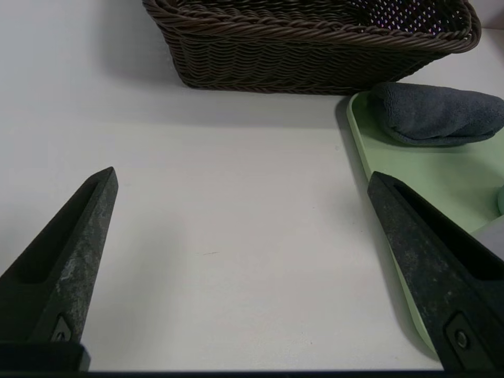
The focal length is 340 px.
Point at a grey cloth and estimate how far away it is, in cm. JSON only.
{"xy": [429, 116], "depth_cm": 31.2}
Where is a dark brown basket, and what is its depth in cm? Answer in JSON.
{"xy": [296, 46], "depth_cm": 28.1}
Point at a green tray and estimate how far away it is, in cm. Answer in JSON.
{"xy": [457, 175], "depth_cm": 33.3}
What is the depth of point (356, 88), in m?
0.364
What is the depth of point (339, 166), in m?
0.324
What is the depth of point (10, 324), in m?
0.065
